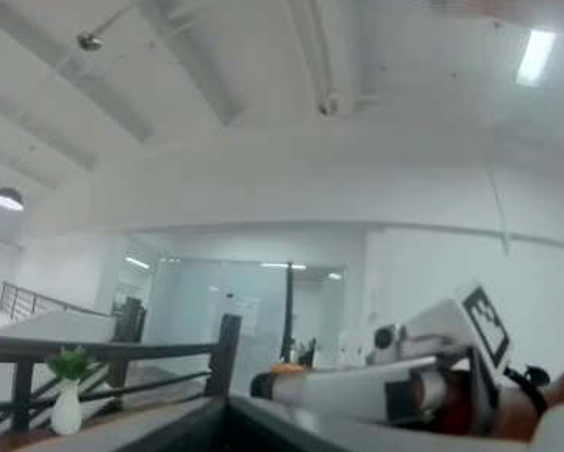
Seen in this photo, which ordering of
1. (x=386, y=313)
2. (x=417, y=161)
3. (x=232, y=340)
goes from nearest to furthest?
(x=386, y=313) → (x=232, y=340) → (x=417, y=161)

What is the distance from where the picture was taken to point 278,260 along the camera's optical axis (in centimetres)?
431.1

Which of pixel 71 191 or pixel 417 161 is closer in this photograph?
pixel 417 161

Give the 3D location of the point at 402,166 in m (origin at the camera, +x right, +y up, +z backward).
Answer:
(1.130, 0.578, -2.258)

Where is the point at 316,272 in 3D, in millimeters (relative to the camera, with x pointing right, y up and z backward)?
(670, -874, -4537)

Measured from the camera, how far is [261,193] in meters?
2.480

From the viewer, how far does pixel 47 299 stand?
2.834 metres

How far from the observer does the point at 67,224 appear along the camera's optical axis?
338.3 cm

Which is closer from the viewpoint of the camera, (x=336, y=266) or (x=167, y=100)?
(x=167, y=100)

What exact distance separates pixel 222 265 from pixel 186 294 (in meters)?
1.010

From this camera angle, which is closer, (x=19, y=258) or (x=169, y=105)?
(x=169, y=105)

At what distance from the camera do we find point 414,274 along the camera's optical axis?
1.858 meters

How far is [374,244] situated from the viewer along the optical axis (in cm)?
344.4

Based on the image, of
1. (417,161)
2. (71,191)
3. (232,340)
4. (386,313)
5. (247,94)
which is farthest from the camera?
(71,191)

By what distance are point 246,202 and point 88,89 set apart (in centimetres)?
269.3

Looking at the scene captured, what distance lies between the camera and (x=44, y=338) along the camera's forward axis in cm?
126.6

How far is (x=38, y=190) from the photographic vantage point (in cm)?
381.1

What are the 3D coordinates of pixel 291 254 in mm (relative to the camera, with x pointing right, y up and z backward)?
(176, -500, -4317)

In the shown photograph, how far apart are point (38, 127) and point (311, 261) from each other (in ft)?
17.712

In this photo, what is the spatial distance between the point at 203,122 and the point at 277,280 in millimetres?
2864

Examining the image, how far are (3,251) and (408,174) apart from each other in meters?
8.672

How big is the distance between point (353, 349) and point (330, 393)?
3299 mm

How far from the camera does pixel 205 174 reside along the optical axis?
2830 mm
